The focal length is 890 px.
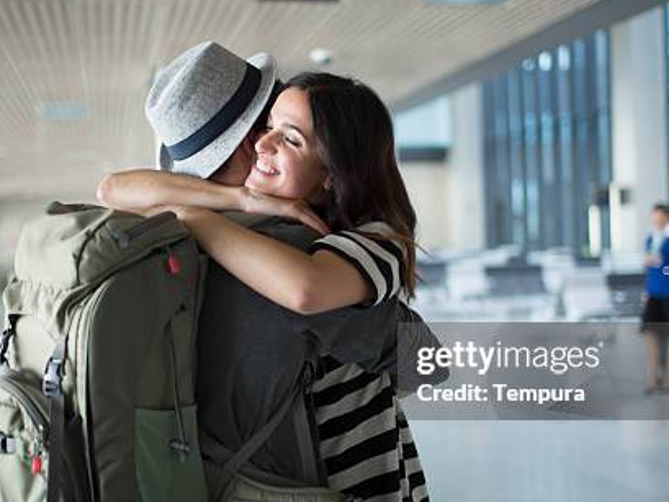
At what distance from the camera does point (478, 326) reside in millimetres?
9630

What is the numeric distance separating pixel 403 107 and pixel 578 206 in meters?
10.6

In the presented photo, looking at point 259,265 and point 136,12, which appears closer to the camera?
point 259,265

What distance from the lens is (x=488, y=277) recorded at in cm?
1419

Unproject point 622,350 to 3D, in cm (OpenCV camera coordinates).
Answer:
(254, 88, 793)

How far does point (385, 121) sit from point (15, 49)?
283 inches

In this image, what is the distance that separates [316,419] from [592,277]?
977cm

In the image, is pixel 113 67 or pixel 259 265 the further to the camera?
pixel 113 67

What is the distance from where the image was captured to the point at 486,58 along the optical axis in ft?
28.8

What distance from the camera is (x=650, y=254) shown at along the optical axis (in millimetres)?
7561

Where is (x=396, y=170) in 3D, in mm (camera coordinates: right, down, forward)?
(85, -109, 1219)

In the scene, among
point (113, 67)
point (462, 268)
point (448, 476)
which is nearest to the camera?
point (448, 476)

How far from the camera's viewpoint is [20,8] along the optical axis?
20.8 feet

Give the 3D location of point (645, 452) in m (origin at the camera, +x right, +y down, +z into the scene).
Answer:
(1.75, 1.13, 5.05)

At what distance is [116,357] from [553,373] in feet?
13.4

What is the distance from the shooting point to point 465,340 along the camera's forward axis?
7.22 meters

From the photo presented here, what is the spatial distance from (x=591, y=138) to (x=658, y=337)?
1402cm

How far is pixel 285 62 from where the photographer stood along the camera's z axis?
859cm

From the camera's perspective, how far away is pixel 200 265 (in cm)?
107

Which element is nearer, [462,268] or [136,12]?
[136,12]

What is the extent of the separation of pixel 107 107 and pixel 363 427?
10.6 metres

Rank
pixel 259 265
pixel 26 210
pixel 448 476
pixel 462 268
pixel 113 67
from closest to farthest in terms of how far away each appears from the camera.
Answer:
pixel 259 265 < pixel 448 476 < pixel 113 67 < pixel 462 268 < pixel 26 210

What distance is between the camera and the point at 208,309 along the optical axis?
108cm
